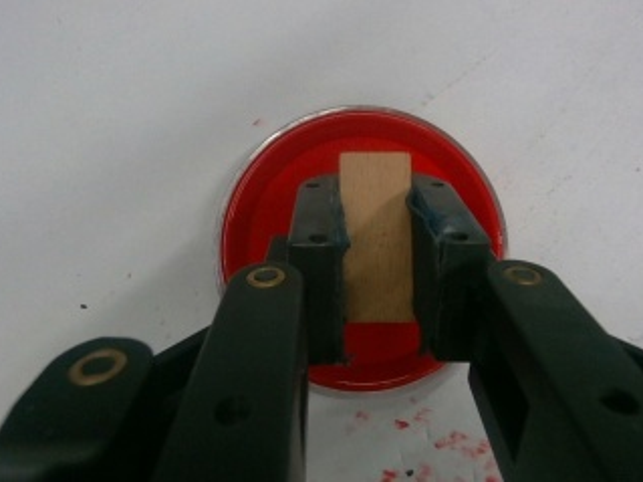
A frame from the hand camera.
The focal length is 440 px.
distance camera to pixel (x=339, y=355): 9 cm
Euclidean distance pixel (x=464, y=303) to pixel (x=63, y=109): 13 cm
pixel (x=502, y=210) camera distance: 13 cm
